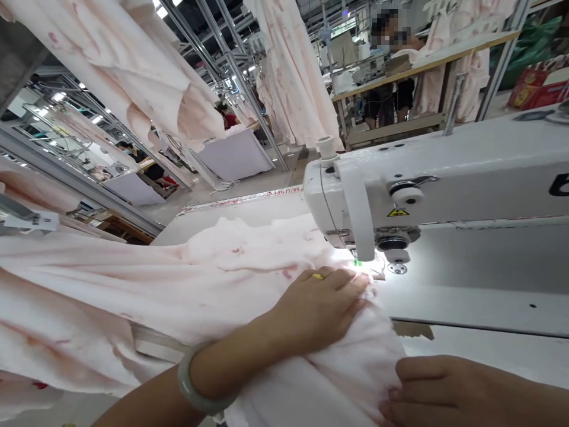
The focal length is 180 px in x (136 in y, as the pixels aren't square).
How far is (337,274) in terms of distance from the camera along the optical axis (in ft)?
0.819

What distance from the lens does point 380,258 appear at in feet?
0.994

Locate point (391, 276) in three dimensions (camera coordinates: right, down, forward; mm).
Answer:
(146, 116, 278)

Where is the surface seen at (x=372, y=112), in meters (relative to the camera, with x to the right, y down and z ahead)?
(0.975, -1.514, 2.221)

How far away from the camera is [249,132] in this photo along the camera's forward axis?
6.789 ft

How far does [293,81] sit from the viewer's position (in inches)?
38.66

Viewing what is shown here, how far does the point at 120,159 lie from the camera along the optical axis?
250.4cm

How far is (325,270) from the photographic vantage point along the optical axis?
0.840 feet

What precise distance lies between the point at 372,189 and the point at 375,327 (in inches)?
8.23

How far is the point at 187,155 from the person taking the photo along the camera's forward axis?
92.36 inches

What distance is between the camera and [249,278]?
1.060ft

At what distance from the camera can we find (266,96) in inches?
85.71

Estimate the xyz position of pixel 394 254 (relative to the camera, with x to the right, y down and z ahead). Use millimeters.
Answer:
(93, 47, 173)

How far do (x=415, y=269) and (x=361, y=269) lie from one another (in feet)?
0.221
